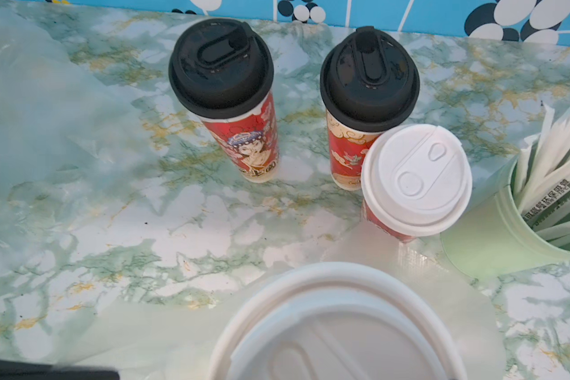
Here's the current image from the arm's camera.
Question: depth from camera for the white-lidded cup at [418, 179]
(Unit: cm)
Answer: 23.9

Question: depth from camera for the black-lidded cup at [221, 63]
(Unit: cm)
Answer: 24.8

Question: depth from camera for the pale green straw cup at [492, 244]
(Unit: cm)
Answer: 30.5

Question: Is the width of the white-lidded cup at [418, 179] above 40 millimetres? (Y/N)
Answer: Y.

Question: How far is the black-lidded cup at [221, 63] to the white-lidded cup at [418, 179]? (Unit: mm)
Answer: 185

